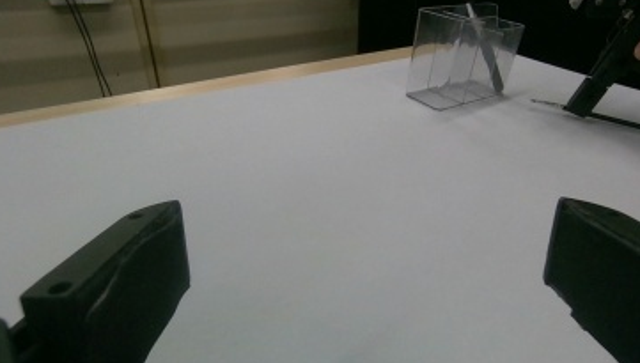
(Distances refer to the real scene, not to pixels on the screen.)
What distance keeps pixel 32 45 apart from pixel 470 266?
1.416m

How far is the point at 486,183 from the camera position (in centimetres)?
32.2

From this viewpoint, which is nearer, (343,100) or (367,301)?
(367,301)

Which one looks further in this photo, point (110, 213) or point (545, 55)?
point (545, 55)

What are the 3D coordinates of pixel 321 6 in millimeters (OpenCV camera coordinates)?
(9, -790, 1746)

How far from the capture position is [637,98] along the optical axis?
19.74 inches

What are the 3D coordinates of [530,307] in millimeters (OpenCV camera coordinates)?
(122, 73, 216)

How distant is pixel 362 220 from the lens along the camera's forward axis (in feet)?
0.900

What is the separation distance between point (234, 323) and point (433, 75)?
34.9cm

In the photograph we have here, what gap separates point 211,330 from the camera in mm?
197

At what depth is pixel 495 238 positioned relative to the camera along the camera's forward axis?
10.42 inches

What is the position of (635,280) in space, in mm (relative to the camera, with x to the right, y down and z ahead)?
(57, 18, 67)

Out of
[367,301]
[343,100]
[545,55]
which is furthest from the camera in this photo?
[545,55]

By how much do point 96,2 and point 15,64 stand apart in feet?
0.998

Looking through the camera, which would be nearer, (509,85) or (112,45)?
(509,85)

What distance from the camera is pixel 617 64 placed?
1.243ft

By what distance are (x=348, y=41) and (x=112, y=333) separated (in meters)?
2.013

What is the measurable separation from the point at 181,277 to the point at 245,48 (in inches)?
65.60

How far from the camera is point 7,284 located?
21.6 centimetres

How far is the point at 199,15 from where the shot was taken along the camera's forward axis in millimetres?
1447

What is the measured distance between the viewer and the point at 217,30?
1.519 metres

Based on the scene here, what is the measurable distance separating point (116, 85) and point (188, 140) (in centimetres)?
122.7

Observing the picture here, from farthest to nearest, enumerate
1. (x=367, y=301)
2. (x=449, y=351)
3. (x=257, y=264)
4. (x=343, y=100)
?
1. (x=343, y=100)
2. (x=257, y=264)
3. (x=367, y=301)
4. (x=449, y=351)
